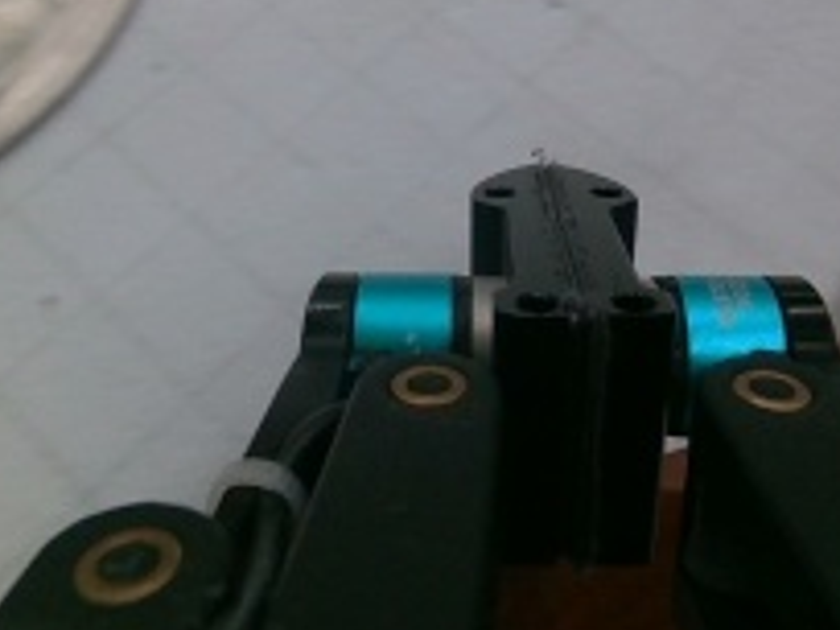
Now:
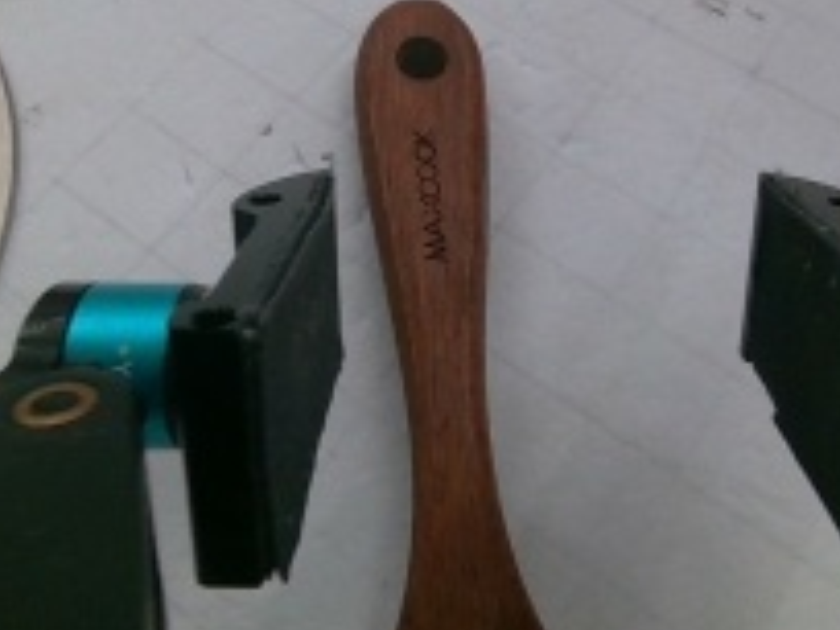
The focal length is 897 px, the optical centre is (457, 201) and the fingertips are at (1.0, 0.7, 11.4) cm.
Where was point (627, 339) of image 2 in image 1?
[709, 126]
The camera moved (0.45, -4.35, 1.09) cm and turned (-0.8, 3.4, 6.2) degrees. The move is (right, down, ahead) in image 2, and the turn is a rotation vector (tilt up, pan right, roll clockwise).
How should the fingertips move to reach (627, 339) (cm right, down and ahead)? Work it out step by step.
Same point in image 1: (709, 126)
Lens distortion: small
With the camera's turn undone = (709, 126) rotated by (0.8, -3.4, -6.2) degrees = (643, 91)
Disparity in y = 91 - 339 = -248 px
Pixels from centre = 91 - 201 = -110 px
Depth = (focal length × move down - pixels from centre × move ahead) / disparity = (897 × (-4.35) - (-110) × 1.09) / (-248) = (-3901.95 - (-119.9)) / (-248) = -3782.05 / (-248) = 15.3 cm
Right of the camera = (x - centre x) × depth / focal length = (627 - 457) × 15.3 / 897 = 2.9 cm
Down from the camera = (y - centre y) × depth / focal length = (339 - 201) × 15.3 / 897 = 2.4 cm
Offset = (right, down, depth) - fingertips = (2.9, 2.4, 15.3) - (1.0, 0.7, 11.4) = (1.9, 1.7, 3.9) cm
Is that point where the fingertips would close? no
